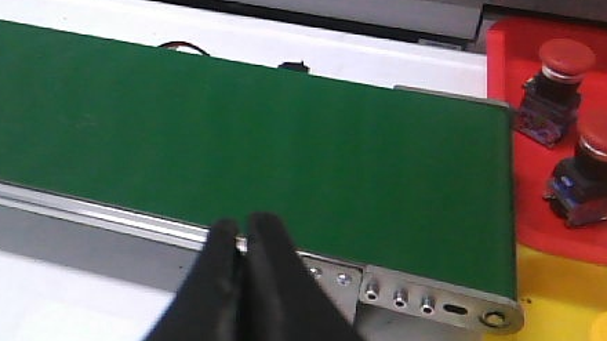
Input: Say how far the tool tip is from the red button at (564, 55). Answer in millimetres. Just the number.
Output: 432
